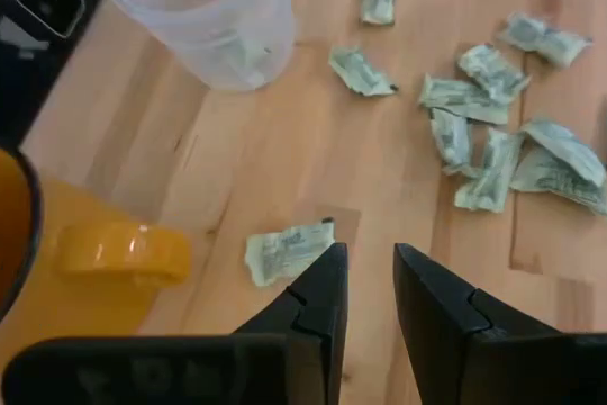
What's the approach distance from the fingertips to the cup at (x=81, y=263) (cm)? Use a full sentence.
Depth-wise, along the approach, the cup at (x=81, y=263) lies in front of the fingers by 3.9 centimetres.
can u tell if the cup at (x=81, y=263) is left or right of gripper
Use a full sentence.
To reach the cup at (x=81, y=263), the hand has to go left.
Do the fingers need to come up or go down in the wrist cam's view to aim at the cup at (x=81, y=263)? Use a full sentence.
In my own camera frame, to point at the cup at (x=81, y=263) I have to go down.
